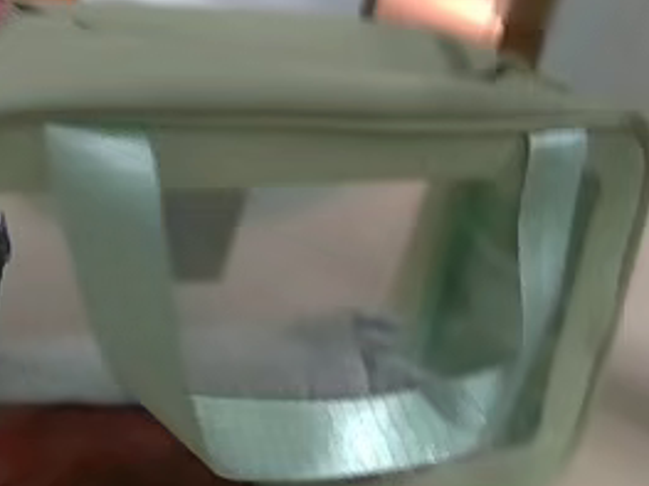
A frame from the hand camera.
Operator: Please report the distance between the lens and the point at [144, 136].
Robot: 216 mm
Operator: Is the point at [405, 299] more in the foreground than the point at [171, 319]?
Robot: No
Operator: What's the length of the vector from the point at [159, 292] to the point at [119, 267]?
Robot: 12 mm
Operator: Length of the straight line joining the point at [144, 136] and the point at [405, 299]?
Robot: 145 mm
